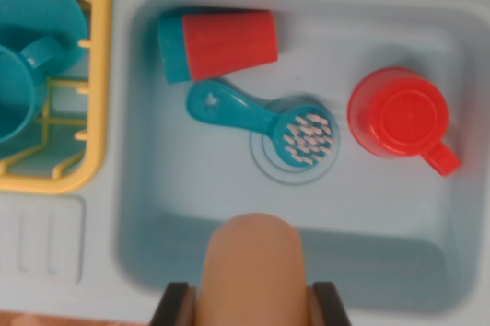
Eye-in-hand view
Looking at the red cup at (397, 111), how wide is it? 62 millimetres
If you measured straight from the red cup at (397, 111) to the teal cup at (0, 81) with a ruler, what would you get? 243 millimetres
